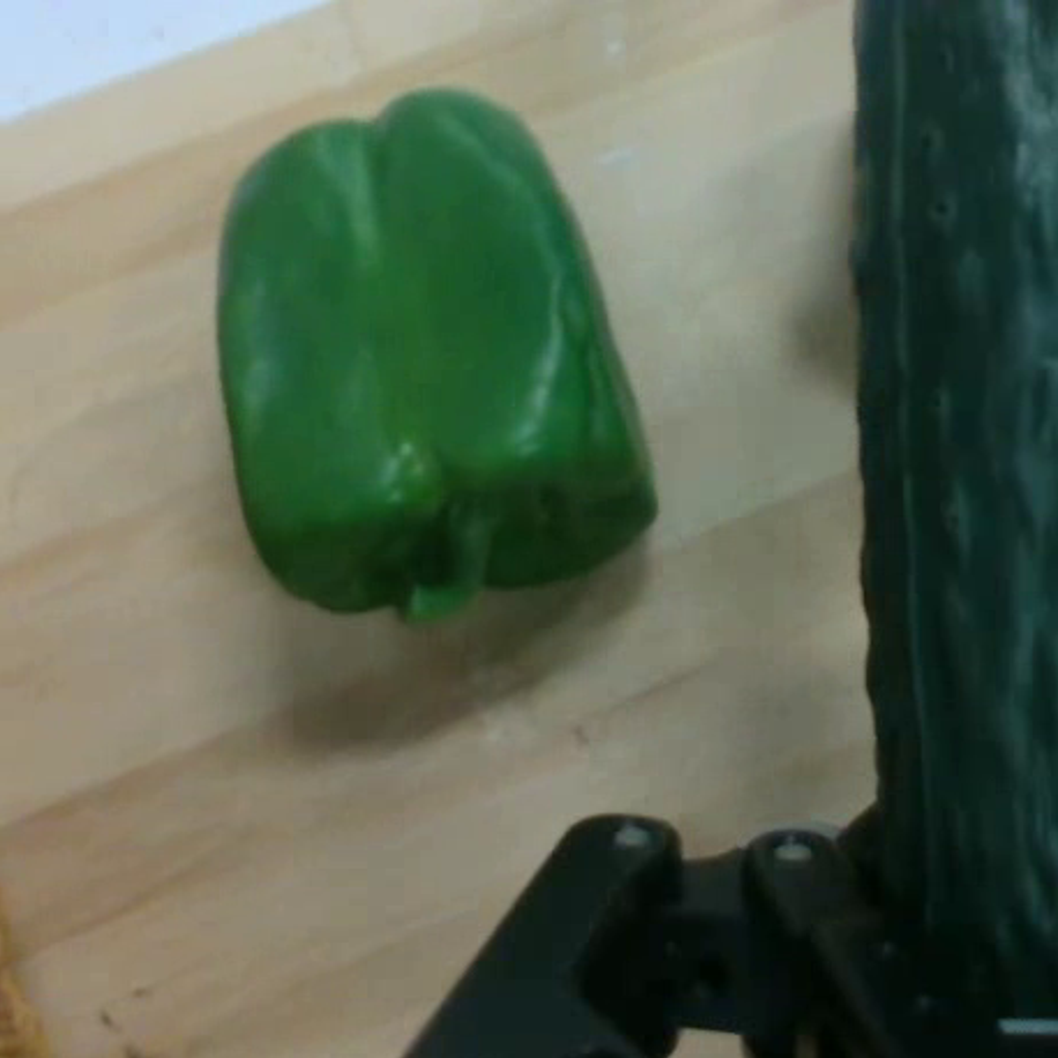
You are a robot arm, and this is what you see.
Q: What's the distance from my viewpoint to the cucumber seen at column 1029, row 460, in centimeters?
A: 12.3 cm.
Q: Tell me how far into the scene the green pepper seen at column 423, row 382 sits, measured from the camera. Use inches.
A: 8.7 in.
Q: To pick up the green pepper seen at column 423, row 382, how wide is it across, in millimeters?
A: 63 mm.
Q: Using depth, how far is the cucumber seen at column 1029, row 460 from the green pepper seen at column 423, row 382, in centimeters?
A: 12.5 cm.
